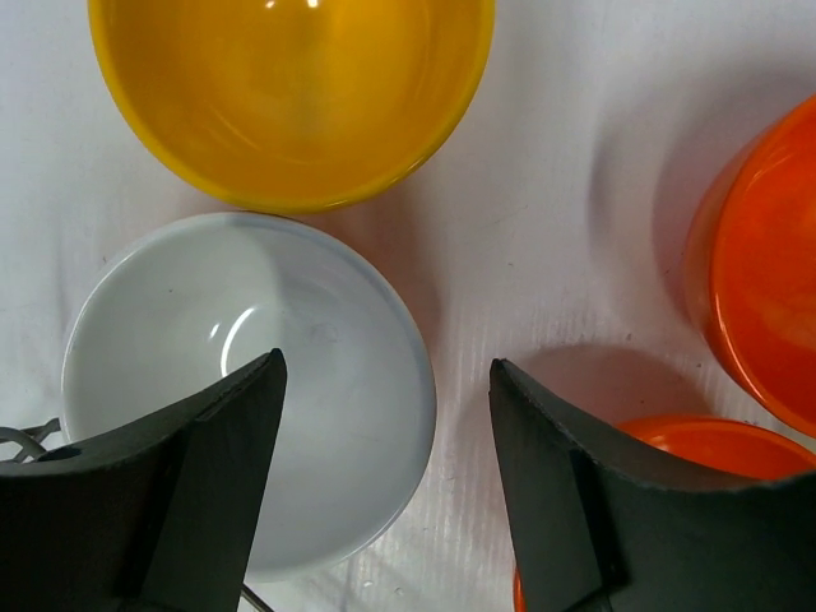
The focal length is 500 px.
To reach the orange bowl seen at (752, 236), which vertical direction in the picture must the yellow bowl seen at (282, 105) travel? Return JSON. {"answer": "down"}
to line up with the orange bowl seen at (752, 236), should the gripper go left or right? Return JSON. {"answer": "right"}
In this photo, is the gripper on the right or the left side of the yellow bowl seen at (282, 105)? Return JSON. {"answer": "right"}
